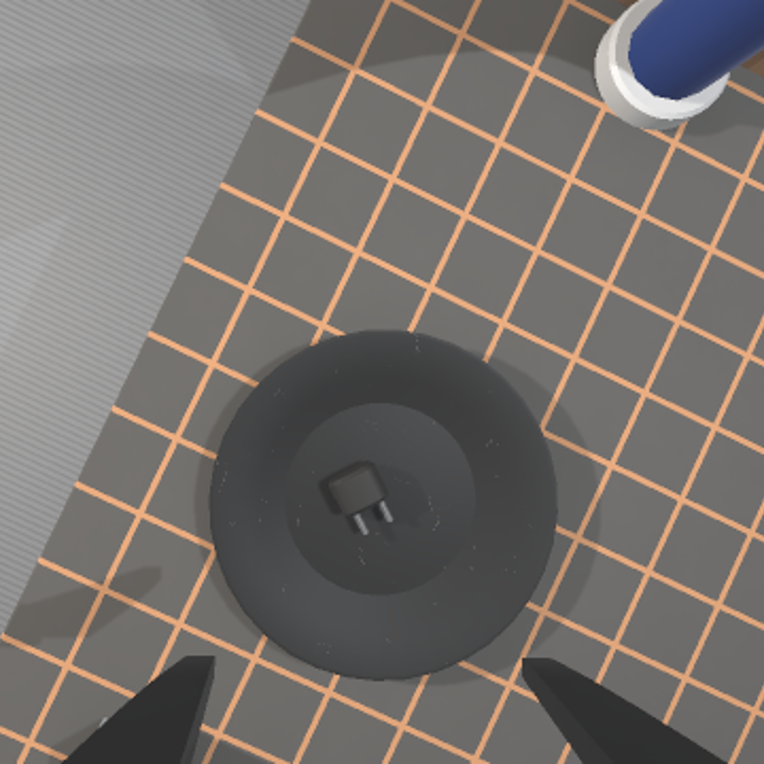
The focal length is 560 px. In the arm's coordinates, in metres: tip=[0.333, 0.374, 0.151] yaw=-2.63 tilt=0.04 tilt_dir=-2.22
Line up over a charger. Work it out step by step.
Charger: pixel (359, 491)
Going straight down, the gripper lands at: (311, 489)
Error right in the picture ≈ 0.031 m
Error up in the picture ≈ 0.003 m
Picture right, in the arm's axes = (cos(yaw), sin(yaw)) = (cos(-2.63), sin(-2.63)) = (-0.872, -0.490)
Picture up, in the arm's axes = (-sin(yaw), cos(yaw)) = (0.490, -0.872)
Move = error right × picture right + error up × picture up = 0.031 × (-0.872, -0.490) + 0.003 × (0.490, -0.872) = (-0.026, -0.018) m
New position = tip + move = (0.333, 0.374) + (-0.026, -0.018) = (0.307, 0.356) m
Distance to move = √((-0.026)² + (-0.018)²) = 0.032 m
Lined up already (within 0.02 m)? 0.032 ≥ 0.02, so no
